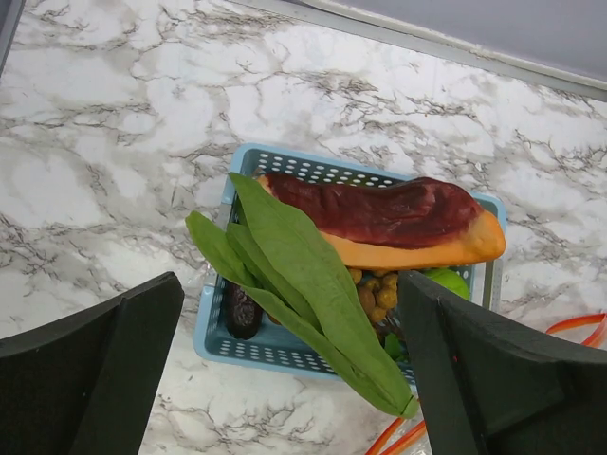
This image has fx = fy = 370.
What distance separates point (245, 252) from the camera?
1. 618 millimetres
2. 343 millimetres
2
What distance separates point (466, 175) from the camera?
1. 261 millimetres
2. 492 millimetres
2
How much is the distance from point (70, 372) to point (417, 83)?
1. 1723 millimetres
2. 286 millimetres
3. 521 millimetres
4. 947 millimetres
3
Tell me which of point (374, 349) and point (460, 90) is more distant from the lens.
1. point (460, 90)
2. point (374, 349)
1
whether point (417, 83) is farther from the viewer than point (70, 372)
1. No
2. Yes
2
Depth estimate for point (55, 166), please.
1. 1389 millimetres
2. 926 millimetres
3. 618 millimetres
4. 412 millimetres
4
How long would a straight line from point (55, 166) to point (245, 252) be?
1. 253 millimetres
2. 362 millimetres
1
